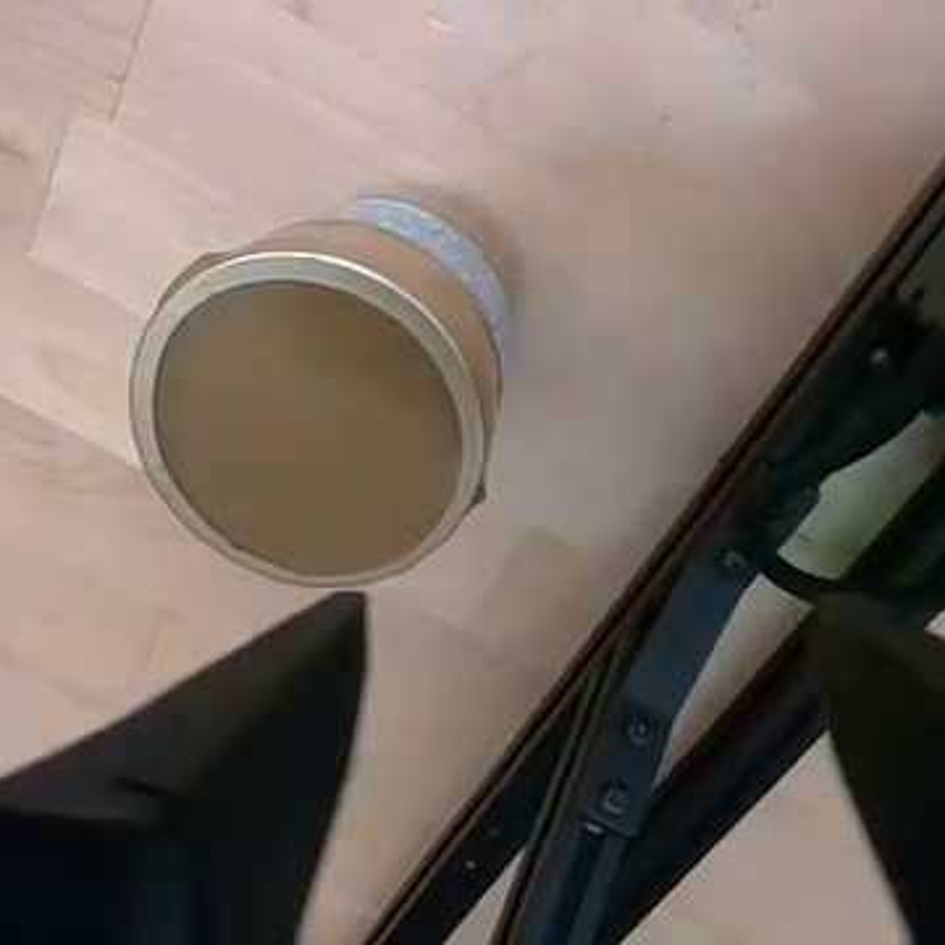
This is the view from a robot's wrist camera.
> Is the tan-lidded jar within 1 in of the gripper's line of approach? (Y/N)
N
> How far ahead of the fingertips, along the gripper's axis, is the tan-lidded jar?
1.4 in
